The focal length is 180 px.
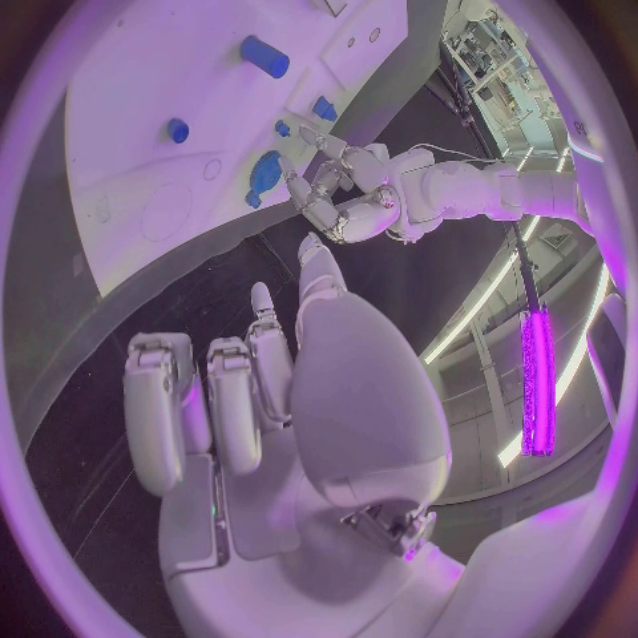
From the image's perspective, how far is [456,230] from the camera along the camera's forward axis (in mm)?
715

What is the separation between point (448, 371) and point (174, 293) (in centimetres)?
333.8

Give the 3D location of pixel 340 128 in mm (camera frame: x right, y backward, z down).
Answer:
(63, -309, -338)

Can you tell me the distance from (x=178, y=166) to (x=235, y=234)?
0.667 feet

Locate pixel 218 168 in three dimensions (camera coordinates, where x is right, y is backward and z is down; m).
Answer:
(-0.110, -0.165, -0.141)

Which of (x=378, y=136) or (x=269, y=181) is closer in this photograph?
(x=269, y=181)

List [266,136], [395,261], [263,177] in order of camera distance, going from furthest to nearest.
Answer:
[395,261], [263,177], [266,136]

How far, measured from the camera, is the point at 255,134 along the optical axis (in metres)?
0.17

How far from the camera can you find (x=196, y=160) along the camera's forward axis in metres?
0.13

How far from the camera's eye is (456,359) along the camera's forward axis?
2.24m

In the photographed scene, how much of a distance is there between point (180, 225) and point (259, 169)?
0.12 m

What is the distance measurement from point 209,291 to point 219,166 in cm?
65.0

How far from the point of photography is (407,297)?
3.011 feet

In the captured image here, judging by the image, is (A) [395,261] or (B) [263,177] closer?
(B) [263,177]

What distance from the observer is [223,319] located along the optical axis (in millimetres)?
734

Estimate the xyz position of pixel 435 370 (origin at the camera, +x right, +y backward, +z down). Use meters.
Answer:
(1.949, -2.402, 0.665)

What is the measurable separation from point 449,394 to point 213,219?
317.7 centimetres

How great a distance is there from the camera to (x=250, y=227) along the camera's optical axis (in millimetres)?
353

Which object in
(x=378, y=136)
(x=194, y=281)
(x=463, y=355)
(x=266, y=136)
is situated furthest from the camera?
(x=463, y=355)

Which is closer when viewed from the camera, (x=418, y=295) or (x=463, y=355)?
(x=418, y=295)

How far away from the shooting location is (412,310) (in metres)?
0.94

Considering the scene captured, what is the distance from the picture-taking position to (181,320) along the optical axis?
1.979 ft

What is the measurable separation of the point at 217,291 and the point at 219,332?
15.7cm
